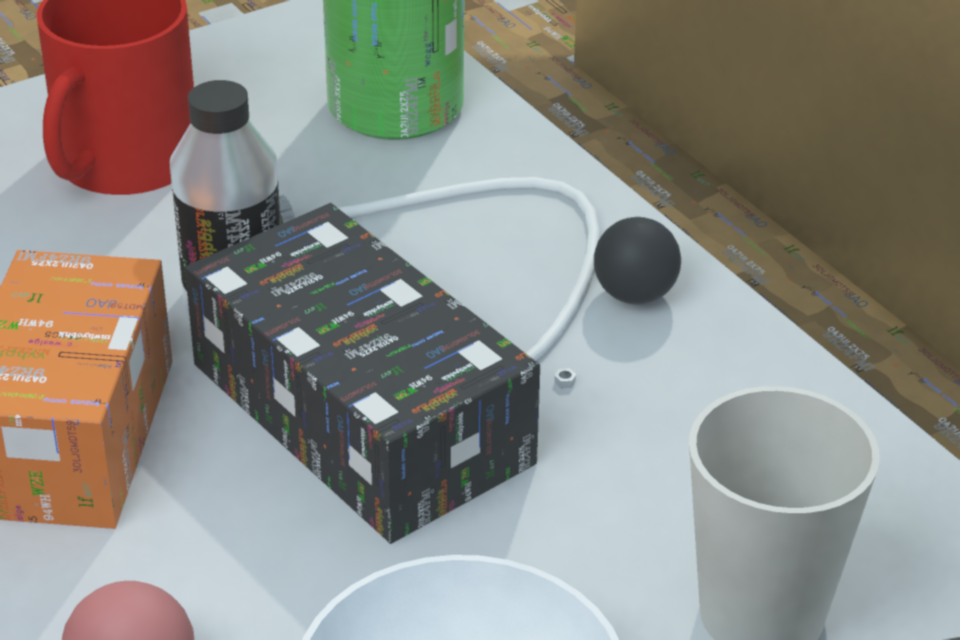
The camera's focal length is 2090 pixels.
the ball at pixel x=637, y=260–the box at pixel x=364, y=369 distance - 7 inches
camera-to-box at pixel x=364, y=369 distance - 39 inches
3D dist the point at x=397, y=24 to the nut at pixel x=567, y=375 - 10 inches
